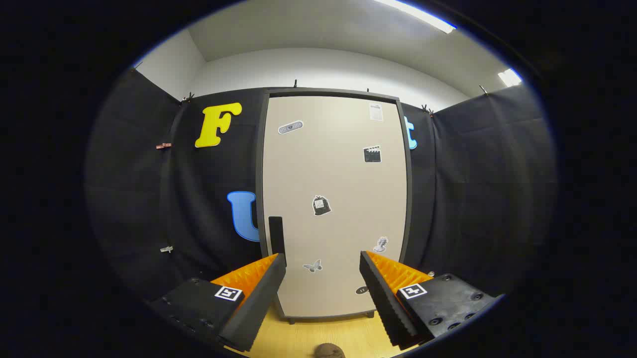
Camera distance of the clapperboard near (372,154)? Round it.
Answer:
About 36 cm.
Camera distance of the butterfly near (313,267)? Round it.
Answer:
About 35 cm.
How far off is the pale paper label near (376,111) from whoever took this picture? Round it.
Answer:
About 36 cm.
What's the depth of the surface at (297,153) in this frame? Round it.
Answer:
About 35 cm.
Work out which of the surface at (197,223) and the surface at (344,134) is closer to the camera.
Answer:
The surface at (344,134).
How far back from the lens is the surface at (388,201)? Round it.
Answer:
About 36 cm.
